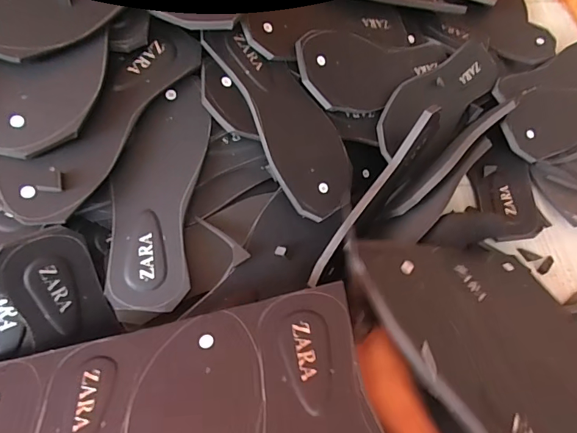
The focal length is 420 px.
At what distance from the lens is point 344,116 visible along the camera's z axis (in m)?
0.524

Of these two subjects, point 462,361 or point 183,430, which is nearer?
point 183,430

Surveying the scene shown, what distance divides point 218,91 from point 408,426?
1.199 ft

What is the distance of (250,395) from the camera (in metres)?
0.304

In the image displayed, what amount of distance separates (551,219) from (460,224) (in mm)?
206

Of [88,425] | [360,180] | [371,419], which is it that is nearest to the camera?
[371,419]

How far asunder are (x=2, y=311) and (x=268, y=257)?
25.4 centimetres

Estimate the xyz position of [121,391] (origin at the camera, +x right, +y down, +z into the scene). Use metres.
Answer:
(-0.129, 0.135, 0.323)

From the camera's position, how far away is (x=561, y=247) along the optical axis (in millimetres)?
570

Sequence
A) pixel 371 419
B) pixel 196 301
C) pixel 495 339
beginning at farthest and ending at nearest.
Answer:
pixel 196 301 → pixel 495 339 → pixel 371 419

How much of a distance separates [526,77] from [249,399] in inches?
24.05

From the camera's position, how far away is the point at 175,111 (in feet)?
1.500

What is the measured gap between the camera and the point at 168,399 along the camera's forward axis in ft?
1.030

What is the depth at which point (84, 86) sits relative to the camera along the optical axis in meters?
0.396

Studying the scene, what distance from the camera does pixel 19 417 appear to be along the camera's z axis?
1.055 feet

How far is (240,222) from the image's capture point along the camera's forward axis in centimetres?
47.1

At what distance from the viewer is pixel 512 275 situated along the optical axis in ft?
1.611

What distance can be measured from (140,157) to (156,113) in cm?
5.2

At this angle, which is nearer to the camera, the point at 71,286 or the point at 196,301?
the point at 71,286

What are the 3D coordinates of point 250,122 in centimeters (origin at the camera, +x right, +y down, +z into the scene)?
(-4.2, -10.4, 46.4)

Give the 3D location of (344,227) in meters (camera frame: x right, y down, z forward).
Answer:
(0.059, 0.011, 0.442)

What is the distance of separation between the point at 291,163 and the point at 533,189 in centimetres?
37.6

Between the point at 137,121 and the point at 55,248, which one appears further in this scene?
the point at 137,121
